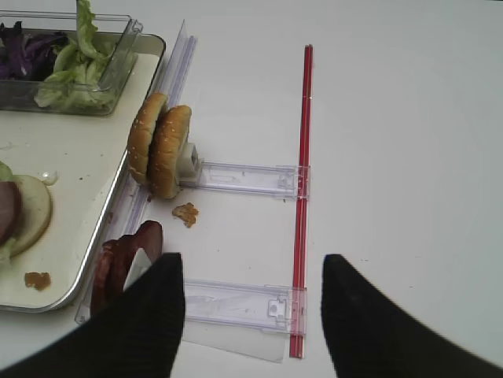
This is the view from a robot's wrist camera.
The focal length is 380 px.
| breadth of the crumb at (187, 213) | 2.5 cm |
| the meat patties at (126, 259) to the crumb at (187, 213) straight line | 9.4 cm |
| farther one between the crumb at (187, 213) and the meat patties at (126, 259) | the crumb |
